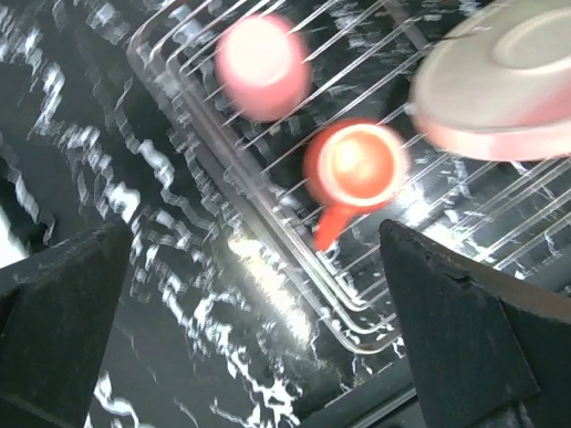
The rack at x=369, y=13 is located 13.6 inches from the end effector's fingertips.
From the fingertips, the distance to the white plate at x=519, y=89 comes to 8.8 inches.
Relative to the gripper, the mug at x=356, y=165 is on the right.
